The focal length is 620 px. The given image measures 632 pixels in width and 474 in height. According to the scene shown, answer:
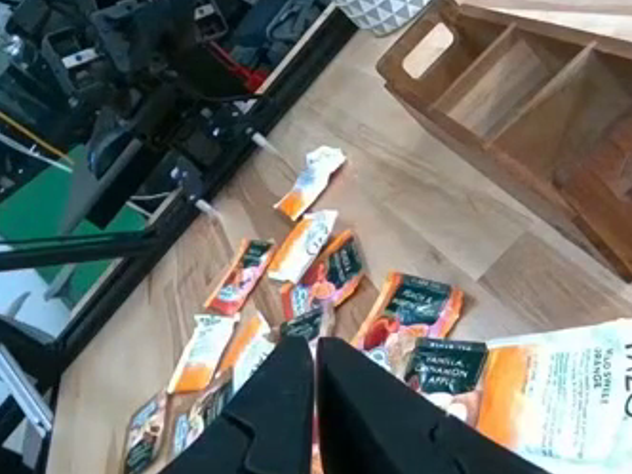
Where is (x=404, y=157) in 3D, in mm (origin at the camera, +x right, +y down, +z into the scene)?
(65, -60, 481)

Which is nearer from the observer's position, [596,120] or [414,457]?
[414,457]

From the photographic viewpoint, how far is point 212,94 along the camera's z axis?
2.459ft

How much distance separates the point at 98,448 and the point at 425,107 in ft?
1.377

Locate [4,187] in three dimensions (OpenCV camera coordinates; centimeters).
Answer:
(-146.1, -23.3, 278.4)

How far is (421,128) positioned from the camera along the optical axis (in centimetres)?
48.8

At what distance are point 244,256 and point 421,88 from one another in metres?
0.226

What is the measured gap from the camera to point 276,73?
0.783m

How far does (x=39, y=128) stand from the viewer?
2.770 metres

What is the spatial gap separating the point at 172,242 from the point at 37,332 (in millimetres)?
240

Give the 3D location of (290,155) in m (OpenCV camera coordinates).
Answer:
(-0.028, -0.084, 0.646)

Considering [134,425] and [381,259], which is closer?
[381,259]

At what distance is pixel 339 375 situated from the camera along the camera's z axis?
89 millimetres

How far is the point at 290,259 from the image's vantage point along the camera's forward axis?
1.648 feet

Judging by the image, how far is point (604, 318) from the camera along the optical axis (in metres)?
0.268

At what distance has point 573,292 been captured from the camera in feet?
0.946

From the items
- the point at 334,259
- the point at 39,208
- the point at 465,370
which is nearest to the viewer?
the point at 465,370

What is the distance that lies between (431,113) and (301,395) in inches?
13.31

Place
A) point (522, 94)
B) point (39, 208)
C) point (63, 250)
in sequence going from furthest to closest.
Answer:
point (39, 208) → point (63, 250) → point (522, 94)

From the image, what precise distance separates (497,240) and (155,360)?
362 millimetres

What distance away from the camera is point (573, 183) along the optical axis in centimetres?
24.3

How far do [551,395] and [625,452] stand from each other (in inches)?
1.49

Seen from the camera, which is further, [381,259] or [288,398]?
[381,259]
